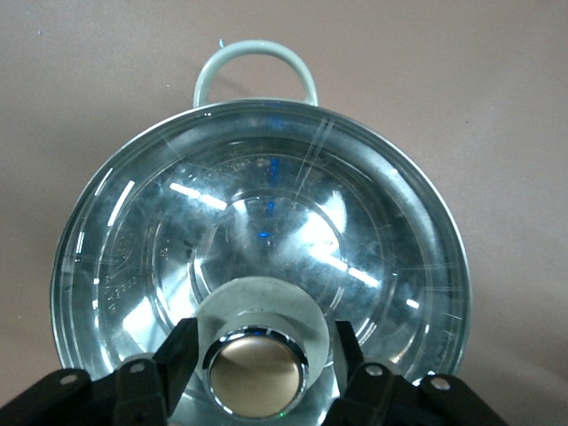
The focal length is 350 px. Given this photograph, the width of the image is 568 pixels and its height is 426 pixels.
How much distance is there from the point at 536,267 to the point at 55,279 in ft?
1.326

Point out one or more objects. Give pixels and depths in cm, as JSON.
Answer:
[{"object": "brass knob", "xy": [256, 373], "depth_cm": 13.9}]

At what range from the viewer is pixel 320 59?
1.004ft

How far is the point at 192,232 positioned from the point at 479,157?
0.880ft

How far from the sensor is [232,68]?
1.003 feet

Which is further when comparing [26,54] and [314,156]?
[26,54]

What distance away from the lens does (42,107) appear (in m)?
0.308

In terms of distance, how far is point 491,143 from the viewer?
0.319 meters

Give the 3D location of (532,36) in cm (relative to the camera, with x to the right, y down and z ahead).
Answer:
(22.0, -16.1, 30.6)

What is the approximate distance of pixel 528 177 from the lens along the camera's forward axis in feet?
1.064

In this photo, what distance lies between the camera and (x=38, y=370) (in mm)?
344

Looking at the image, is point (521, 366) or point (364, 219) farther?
point (521, 366)

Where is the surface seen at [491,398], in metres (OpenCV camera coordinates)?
(0.214, 0.191, 0.358)

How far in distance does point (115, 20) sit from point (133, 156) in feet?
0.632

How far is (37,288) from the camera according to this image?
13.07 inches

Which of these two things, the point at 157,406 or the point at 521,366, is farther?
the point at 521,366

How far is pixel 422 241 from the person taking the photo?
0.679 feet

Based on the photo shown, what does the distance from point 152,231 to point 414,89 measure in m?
0.255
